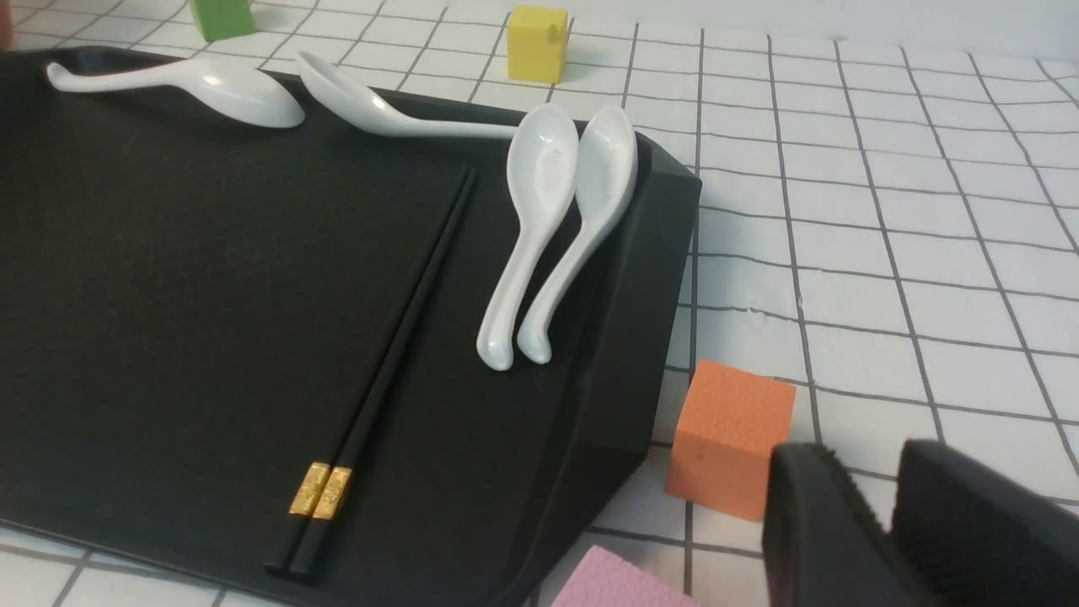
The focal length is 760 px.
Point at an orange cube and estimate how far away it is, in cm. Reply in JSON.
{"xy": [729, 437], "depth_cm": 24.6}
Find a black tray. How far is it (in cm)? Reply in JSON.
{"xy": [169, 279], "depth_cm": 34.7}
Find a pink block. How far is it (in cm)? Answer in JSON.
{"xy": [615, 582], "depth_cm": 20.9}
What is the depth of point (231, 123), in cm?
44.7
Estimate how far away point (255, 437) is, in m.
0.284
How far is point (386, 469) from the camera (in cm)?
27.5
